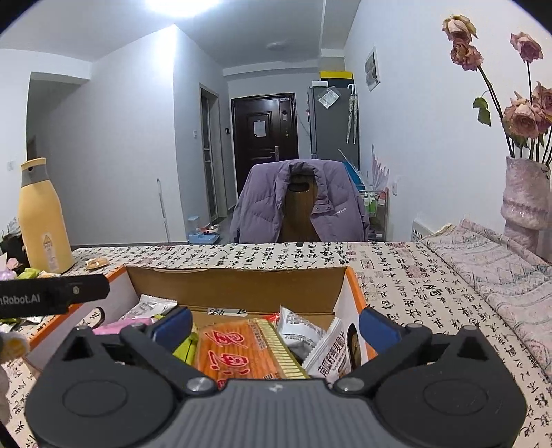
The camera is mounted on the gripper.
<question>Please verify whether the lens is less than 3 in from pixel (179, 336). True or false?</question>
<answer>False.</answer>
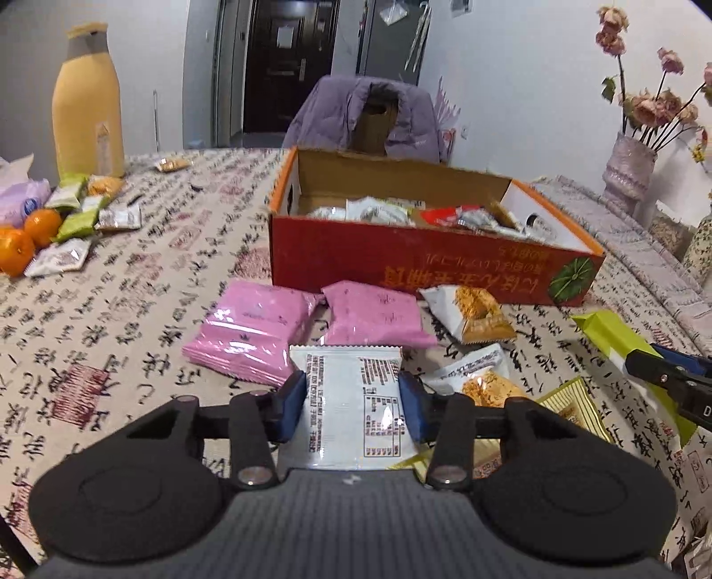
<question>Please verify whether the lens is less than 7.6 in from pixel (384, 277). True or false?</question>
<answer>False.</answer>
